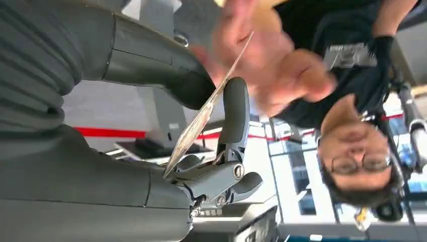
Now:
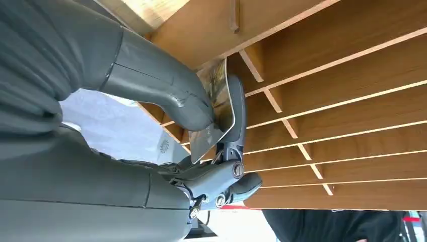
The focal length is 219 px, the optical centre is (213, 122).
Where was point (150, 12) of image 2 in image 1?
out of view
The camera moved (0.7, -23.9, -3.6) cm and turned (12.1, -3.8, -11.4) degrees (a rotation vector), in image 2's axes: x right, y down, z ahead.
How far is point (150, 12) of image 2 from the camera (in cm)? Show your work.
Match in image 1: out of view, so can't triangulate
Depth by eye ~ 18.4 cm
